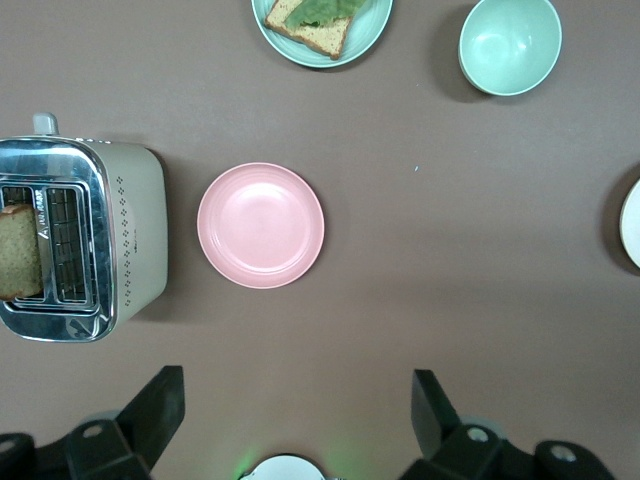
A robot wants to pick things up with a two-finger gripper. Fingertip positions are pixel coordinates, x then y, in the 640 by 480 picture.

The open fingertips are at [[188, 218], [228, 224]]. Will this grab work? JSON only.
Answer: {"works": true}

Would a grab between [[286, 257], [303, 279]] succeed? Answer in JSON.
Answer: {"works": true}

